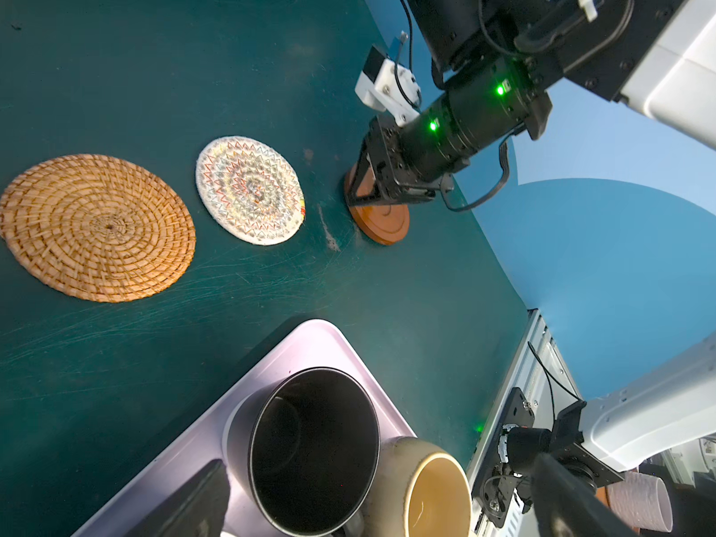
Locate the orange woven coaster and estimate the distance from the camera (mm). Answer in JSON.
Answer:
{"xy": [95, 227], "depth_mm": 232}

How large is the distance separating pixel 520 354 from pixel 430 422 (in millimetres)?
268

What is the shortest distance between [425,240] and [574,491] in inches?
15.87

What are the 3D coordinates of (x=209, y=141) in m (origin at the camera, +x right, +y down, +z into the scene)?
(-0.138, -0.109, 0.305)

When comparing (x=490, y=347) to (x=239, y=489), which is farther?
(x=490, y=347)

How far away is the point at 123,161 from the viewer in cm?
25.5

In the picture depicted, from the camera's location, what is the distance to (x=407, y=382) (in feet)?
1.174

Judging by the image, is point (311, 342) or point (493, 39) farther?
point (311, 342)

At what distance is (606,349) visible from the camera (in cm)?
57.0

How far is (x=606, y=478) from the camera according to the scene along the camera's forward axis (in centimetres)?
30.4

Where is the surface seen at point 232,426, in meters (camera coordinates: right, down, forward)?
(-0.095, 0.113, 0.227)

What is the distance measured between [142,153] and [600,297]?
0.709 meters

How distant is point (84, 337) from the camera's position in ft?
0.693

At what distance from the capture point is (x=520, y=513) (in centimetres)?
40.8

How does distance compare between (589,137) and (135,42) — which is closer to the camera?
(135,42)

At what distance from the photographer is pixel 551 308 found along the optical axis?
60.2 cm

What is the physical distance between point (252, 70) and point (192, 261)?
0.724 feet

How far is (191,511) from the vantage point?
71 mm
